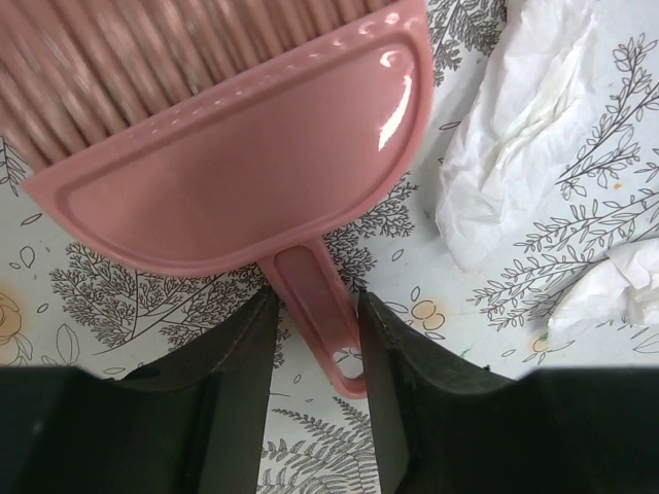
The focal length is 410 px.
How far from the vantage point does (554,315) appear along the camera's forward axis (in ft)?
0.487

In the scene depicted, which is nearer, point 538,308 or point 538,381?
point 538,381

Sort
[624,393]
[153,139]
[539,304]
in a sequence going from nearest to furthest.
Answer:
[624,393] < [153,139] < [539,304]

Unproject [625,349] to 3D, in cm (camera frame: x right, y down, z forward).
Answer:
(13.4, 4.4, 17.6)

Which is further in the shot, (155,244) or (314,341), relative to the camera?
(314,341)

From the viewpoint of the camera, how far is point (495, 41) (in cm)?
11.2

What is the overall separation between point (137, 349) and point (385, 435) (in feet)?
0.366

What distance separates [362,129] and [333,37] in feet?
0.073

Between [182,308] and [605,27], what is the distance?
0.527ft

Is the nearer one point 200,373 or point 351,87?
point 200,373

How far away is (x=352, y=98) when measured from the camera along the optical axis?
99mm

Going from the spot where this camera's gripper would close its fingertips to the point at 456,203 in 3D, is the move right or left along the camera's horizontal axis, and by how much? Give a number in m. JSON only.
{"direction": "right", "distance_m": 0.041}

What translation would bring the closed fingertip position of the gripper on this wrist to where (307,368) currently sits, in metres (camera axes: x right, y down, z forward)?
(-0.005, 0.032, 0.020)

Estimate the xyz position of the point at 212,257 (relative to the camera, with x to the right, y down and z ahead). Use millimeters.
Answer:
(-31, 2, 115)

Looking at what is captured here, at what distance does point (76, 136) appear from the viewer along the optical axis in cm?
9.5

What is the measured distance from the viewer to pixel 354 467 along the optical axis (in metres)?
0.207

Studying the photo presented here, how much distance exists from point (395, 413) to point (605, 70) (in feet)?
0.382

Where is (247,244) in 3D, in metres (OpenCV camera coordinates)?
(-0.021, -0.002, 0.114)

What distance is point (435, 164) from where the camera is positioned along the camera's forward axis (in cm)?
12.9

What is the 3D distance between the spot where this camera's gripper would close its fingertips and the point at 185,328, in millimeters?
53

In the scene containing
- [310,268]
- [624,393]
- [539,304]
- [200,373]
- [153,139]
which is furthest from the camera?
[539,304]

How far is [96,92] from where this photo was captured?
0.302 feet

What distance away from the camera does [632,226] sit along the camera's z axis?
0.145 m

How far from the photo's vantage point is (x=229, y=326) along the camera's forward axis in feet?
0.344

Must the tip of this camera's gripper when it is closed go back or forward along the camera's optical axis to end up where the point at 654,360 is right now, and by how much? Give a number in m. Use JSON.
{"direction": "forward", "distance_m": 0.032}

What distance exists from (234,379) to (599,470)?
65 millimetres

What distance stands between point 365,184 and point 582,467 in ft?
0.289
